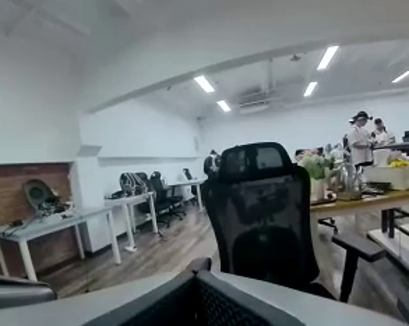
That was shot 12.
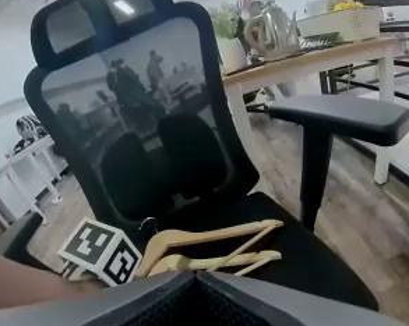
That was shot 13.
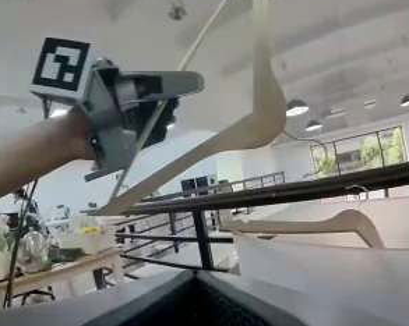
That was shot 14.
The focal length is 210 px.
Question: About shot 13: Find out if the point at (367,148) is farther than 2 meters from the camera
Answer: No.

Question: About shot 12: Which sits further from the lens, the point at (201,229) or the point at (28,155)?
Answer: point at (201,229)

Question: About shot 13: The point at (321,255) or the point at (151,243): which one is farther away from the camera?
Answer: point at (151,243)

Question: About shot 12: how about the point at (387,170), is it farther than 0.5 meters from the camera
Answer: Yes.

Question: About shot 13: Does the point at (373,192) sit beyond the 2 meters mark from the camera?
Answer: No.

